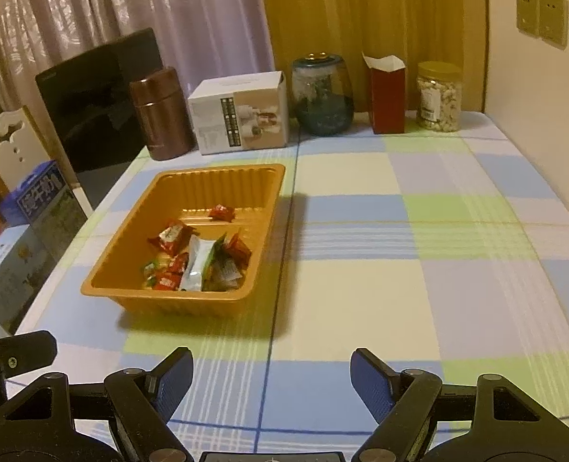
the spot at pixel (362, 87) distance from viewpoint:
30.3 inches
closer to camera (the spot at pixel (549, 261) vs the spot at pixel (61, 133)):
The spot at pixel (549, 261)
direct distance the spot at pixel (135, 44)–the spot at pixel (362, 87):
26.1 inches
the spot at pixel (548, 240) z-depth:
16.1 inches
